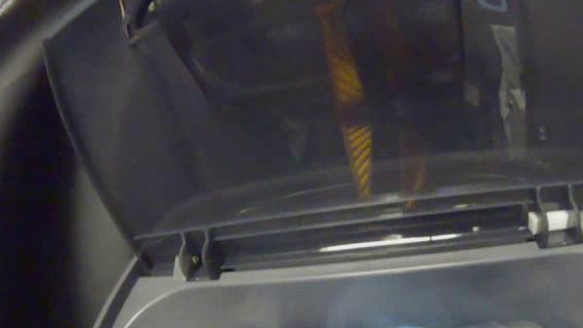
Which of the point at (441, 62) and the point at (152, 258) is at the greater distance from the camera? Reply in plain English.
That would be the point at (152, 258).
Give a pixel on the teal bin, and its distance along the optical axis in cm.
There isn't a teal bin in this view.
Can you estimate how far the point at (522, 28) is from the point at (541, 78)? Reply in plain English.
I'd say 3.0 centimetres.
